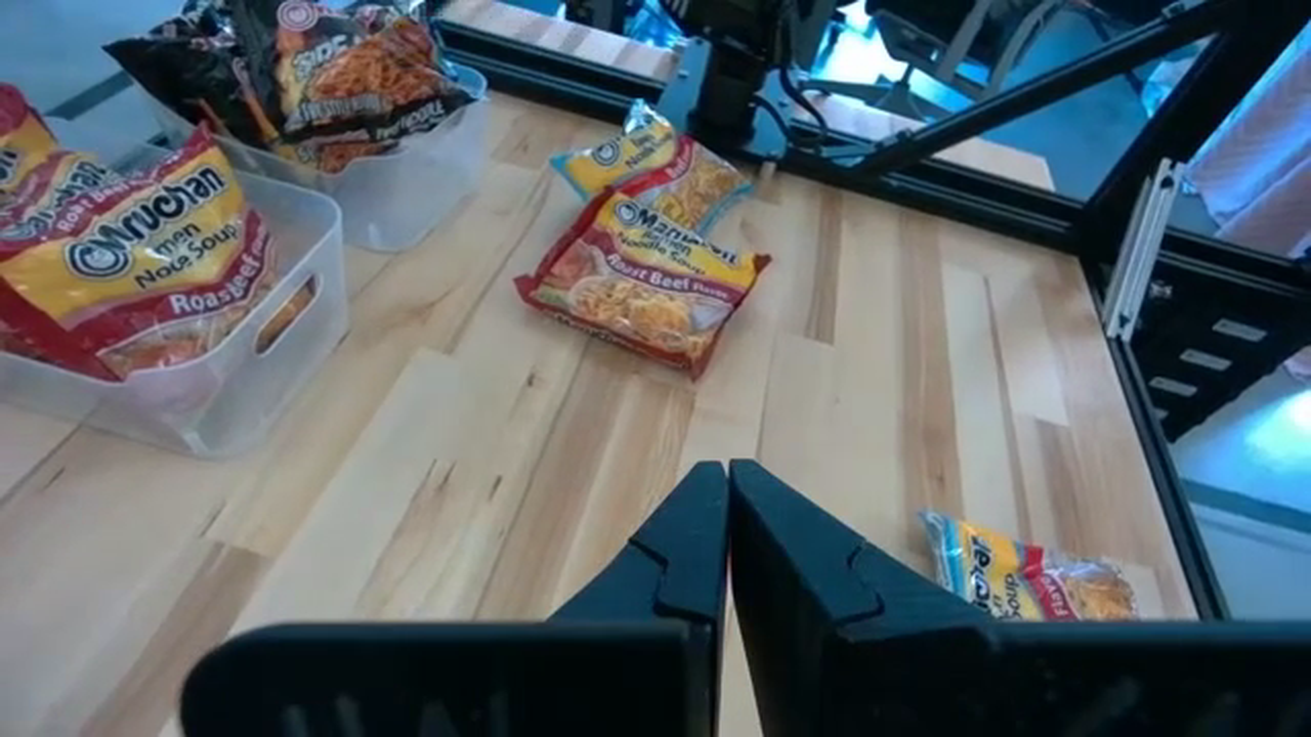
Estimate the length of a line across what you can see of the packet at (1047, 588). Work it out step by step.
Physical size: about 10.7 cm
Edges: (934, 556), (1137, 614)
Size in pixels = sqrt((1137 - 934)^2 + (614 - 556)^2) = 211 px
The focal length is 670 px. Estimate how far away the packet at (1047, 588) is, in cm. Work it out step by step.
Distance from the camera = focal length * physical size / size in pixels = 670 * 10.7 / 211 = 34.0 cm
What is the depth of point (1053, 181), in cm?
70.3
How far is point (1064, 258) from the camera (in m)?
0.629
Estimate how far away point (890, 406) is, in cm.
45.8
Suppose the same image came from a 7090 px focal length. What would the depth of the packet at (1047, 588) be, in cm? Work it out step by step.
Distance from the camera = focal length * physical size / size in pixels = 7090 * 10.7 / 211 = 359.5 cm
